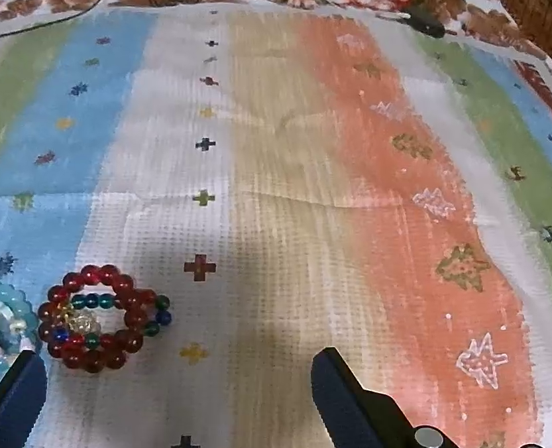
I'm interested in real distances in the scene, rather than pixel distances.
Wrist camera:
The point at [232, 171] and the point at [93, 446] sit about 21.5 centimeters from each other.
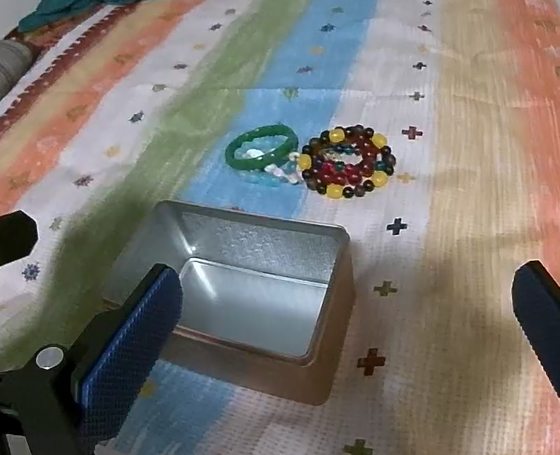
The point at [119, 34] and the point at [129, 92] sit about 24.8 centimeters from each other.
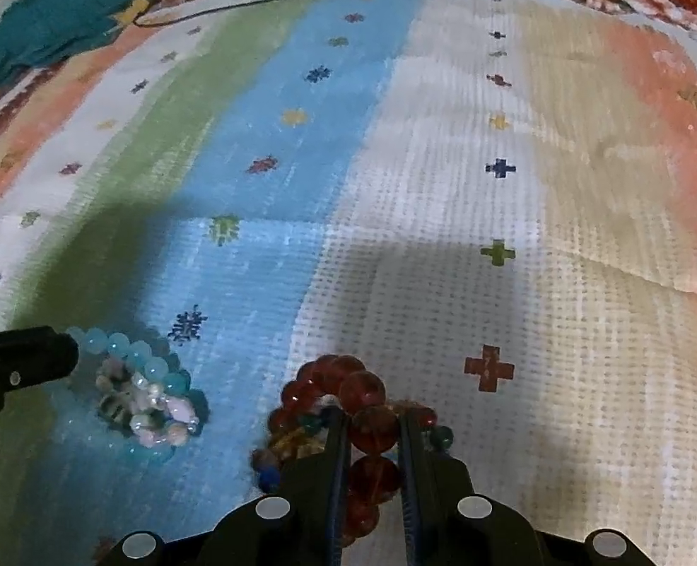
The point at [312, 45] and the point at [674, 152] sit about 31.0 centimeters from each other.
